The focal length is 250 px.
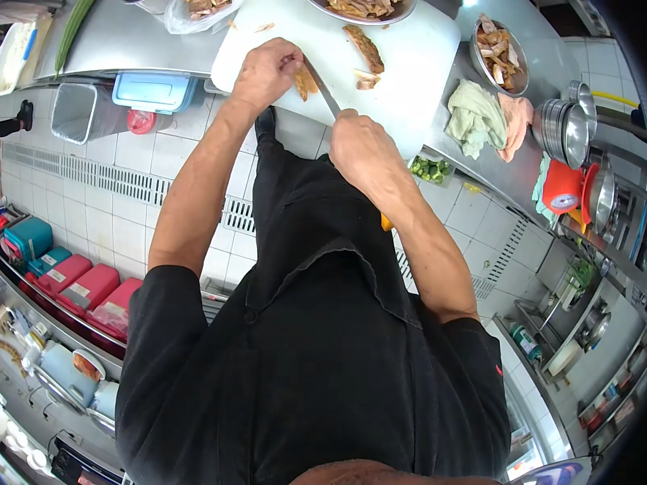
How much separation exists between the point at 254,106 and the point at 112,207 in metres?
1.615

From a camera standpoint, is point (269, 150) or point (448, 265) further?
point (269, 150)

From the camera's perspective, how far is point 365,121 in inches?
10.78

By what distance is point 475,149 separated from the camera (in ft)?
1.381

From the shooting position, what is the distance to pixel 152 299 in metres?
0.211

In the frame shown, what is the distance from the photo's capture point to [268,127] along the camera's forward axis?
42.98 inches

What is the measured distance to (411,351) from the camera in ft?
0.750

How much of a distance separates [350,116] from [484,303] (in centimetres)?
239.6

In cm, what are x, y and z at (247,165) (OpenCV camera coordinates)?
(-39.7, -40.6, 122.3)

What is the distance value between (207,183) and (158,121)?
3.374ft

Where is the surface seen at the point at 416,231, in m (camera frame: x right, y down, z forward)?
(0.107, -0.012, 0.272)

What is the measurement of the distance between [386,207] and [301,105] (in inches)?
9.15

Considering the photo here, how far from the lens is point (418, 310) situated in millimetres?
328

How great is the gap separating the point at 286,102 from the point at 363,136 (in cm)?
17.2

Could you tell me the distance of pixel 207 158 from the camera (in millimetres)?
273

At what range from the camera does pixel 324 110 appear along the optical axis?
1.239 feet

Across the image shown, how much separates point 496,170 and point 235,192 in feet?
4.000

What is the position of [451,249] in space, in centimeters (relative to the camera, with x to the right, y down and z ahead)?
(16.3, 1.0, 28.5)

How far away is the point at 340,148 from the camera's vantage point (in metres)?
0.279
